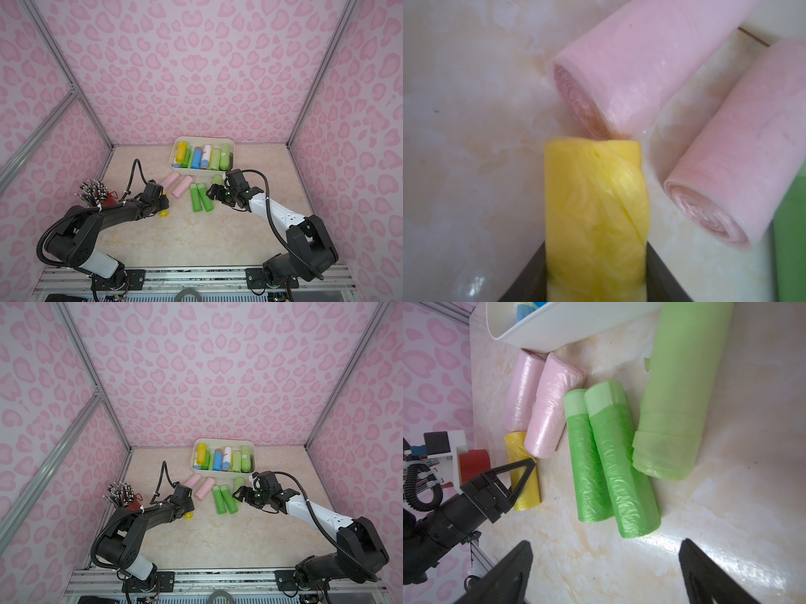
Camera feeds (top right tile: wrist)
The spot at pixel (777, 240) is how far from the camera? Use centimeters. 13.7 centimeters
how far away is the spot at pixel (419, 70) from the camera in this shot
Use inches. 3.3 inches
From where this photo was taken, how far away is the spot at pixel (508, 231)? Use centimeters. 8.9 centimeters
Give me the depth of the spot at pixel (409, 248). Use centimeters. 7.6 centimeters
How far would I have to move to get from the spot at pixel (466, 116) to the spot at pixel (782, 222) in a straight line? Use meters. 0.218 meters
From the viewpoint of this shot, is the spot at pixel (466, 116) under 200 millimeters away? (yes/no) yes
